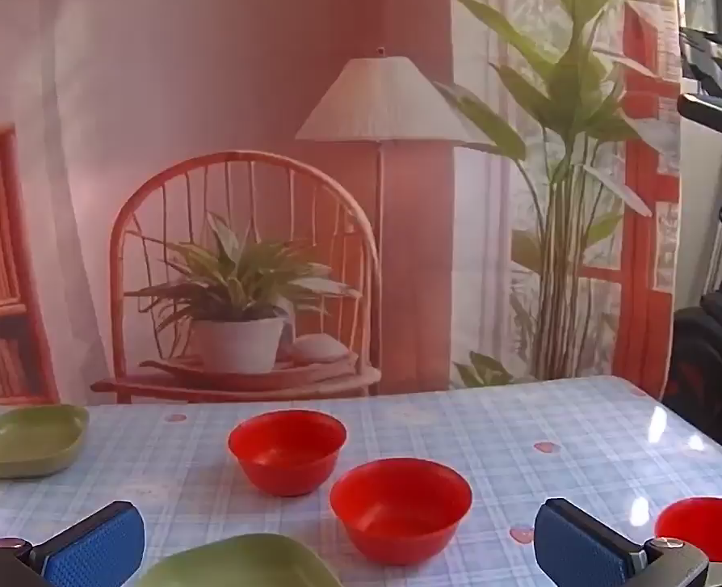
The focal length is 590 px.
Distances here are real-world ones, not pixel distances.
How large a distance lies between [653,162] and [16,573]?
1085mm

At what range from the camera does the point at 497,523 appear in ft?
1.841

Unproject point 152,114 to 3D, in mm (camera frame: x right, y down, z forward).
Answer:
(-318, -283, 878)

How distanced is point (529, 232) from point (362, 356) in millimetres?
350

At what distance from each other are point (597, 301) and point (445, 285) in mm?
279

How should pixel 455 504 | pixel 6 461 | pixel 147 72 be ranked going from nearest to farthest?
pixel 455 504
pixel 6 461
pixel 147 72

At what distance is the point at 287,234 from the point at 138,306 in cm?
27.2

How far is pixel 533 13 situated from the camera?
87.1 cm

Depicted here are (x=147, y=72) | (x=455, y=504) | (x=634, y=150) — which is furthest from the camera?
(x=634, y=150)

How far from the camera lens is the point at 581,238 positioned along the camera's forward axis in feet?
3.248

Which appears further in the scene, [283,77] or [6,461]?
[283,77]

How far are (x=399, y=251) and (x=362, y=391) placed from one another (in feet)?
0.828

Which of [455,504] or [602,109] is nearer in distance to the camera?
[455,504]

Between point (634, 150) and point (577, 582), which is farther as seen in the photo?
point (634, 150)

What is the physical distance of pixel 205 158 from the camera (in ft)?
2.959

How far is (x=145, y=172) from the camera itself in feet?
2.951

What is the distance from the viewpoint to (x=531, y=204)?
3.182ft

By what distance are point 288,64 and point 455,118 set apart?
26.6cm

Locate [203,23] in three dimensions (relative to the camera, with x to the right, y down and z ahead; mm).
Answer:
(-233, -418, 845)

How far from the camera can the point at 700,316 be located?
1.076 metres

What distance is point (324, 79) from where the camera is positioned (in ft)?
2.887

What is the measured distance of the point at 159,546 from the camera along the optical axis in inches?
21.15

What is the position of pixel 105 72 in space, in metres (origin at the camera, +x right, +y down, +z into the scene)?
(-0.394, -0.357, 0.854)
